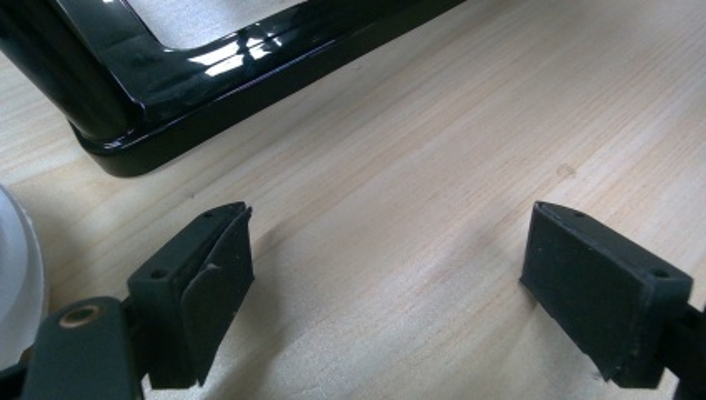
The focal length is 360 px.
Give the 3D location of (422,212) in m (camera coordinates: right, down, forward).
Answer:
(0.021, 0.004, 0.112)

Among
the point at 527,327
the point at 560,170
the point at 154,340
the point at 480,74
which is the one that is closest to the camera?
the point at 154,340

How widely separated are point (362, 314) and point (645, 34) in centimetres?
16.8

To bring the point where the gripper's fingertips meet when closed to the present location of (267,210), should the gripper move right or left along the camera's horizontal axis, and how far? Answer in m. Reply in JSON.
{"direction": "left", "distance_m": 0.036}

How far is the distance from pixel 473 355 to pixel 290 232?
0.198 ft

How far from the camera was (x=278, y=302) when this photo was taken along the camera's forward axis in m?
0.099

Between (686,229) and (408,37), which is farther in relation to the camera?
(408,37)

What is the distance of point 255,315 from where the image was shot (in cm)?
9.7

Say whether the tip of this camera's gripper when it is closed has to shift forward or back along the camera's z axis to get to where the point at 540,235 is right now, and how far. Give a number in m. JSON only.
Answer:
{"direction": "back", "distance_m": 0.031}

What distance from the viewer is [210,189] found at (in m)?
0.115

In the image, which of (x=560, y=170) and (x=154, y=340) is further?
(x=560, y=170)

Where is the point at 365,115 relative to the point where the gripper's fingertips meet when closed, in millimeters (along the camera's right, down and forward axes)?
(-5, -38, 17)

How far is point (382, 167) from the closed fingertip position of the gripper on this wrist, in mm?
19

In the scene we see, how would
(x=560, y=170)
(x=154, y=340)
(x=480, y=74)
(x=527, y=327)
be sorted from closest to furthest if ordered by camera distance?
1. (x=154, y=340)
2. (x=527, y=327)
3. (x=560, y=170)
4. (x=480, y=74)

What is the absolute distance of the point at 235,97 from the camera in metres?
0.120

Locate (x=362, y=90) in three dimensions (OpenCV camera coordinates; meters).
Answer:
(0.003, -0.041, 0.136)

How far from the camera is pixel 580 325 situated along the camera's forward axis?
0.234 ft

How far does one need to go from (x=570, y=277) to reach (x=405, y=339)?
43mm

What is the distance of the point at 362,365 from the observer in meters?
0.091

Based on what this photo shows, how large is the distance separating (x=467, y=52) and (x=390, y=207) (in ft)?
0.259

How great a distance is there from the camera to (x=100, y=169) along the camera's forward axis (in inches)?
4.68

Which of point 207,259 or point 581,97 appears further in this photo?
point 581,97

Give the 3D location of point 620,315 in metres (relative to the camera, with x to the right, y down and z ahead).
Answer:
(0.045, 0.020, 0.061)

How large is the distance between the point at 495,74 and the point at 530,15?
0.141ft

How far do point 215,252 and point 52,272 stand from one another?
0.220ft

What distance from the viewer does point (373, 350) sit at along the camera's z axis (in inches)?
3.66

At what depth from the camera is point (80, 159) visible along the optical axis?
0.396 ft
